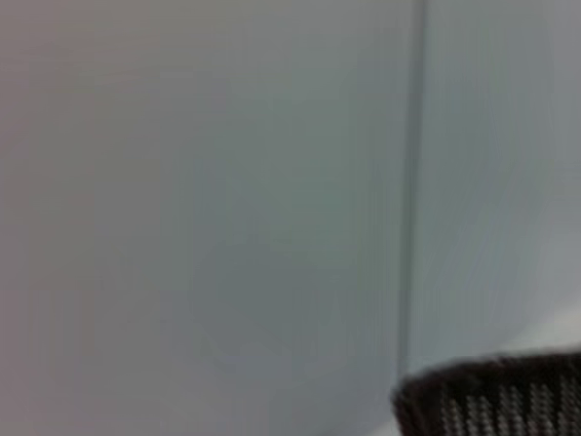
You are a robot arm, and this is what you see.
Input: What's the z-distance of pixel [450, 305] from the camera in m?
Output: ~0.607 m
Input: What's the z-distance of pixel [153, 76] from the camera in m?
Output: ~0.343 m
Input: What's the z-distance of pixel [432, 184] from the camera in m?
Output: ~0.553 m
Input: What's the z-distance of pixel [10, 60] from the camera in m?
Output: ~0.289 m
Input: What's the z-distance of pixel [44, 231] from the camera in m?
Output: ~0.322 m
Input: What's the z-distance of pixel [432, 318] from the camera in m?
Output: ~0.590 m
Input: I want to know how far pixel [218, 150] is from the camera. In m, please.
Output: ~0.388 m
